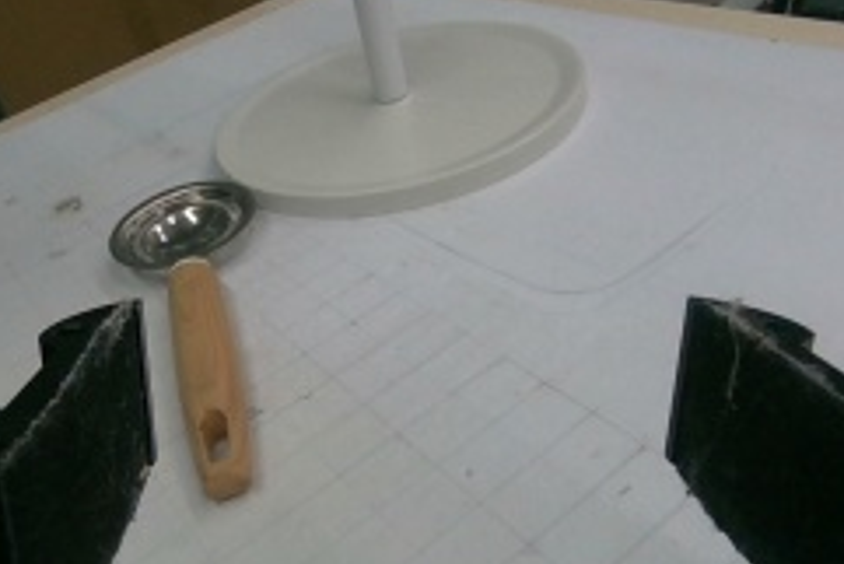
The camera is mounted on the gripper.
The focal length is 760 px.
The span of the wooden handle from edge to edge is 2.1 centimetres.
The range from the camera to the wooden handle is 26.3 centimetres.
